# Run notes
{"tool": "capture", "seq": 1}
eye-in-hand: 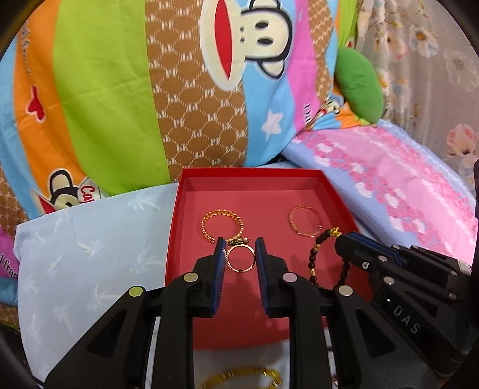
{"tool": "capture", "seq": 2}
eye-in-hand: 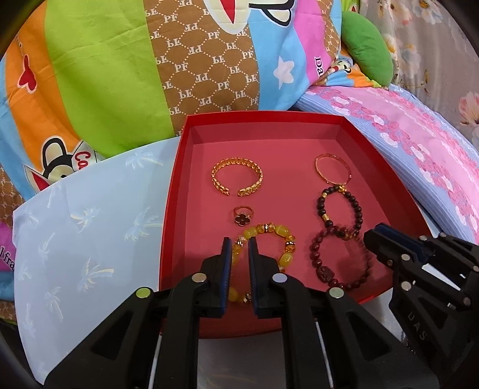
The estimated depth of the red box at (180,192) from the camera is 0.167 meters.
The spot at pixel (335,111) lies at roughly 0.273 meters from the camera.
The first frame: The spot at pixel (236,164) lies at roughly 0.336 meters from the camera.
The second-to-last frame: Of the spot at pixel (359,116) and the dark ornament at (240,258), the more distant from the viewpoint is the spot at pixel (359,116).
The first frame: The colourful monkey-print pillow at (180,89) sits 0.220 meters from the camera.
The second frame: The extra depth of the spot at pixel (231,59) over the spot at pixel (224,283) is 0.134 meters.
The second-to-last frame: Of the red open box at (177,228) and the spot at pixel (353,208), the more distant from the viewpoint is the spot at pixel (353,208).
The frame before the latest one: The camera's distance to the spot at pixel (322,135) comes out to 0.437 meters.
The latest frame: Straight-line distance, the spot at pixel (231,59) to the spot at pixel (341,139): 0.209 meters.
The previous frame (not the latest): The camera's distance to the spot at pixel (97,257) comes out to 0.197 meters.
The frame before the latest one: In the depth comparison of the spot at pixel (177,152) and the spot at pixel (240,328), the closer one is the spot at pixel (240,328).
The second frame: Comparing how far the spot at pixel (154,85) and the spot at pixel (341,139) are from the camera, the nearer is the spot at pixel (154,85).
